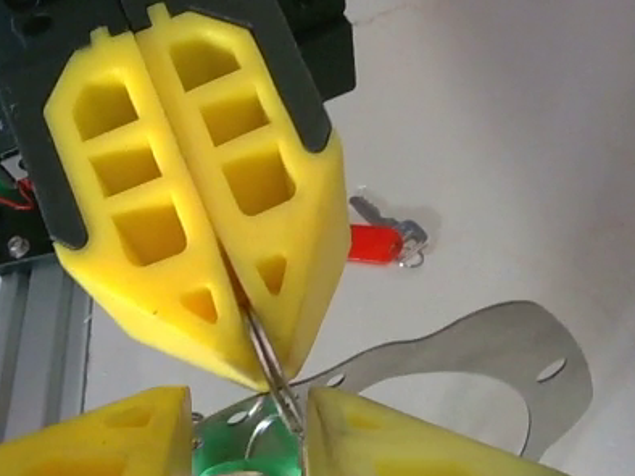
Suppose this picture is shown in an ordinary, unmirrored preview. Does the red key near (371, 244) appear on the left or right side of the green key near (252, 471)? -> Right
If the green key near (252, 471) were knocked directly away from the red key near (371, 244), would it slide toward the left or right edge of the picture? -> Left
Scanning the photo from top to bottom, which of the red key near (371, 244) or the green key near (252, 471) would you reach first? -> The red key
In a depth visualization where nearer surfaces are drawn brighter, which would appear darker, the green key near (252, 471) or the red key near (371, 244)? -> The red key
